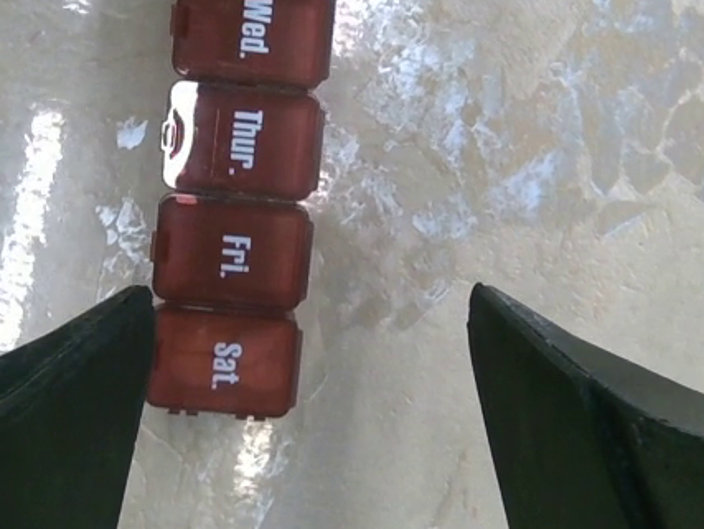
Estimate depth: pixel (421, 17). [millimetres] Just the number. 209
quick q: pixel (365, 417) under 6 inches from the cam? Nope.
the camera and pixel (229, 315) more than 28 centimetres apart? Nope.
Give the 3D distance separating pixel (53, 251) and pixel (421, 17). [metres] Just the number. 0.138
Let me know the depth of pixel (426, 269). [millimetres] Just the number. 218
